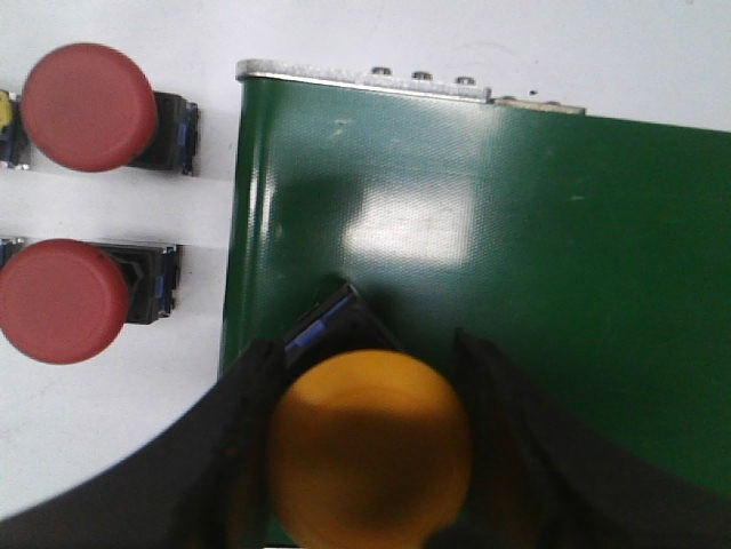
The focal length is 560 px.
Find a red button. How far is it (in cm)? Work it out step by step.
Position in the image: (64, 296)
Edge pixels: (64, 239), (64, 363)
Size in the image = 363 - 239 = 124 px
Actual size ≈ 3.7 cm
Depth = focal length · actual size / size in the image = 560 · 3.7 / 124 = 16.7 cm
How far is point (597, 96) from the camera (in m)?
0.25
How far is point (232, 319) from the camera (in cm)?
18.0
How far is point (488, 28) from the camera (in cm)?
24.9
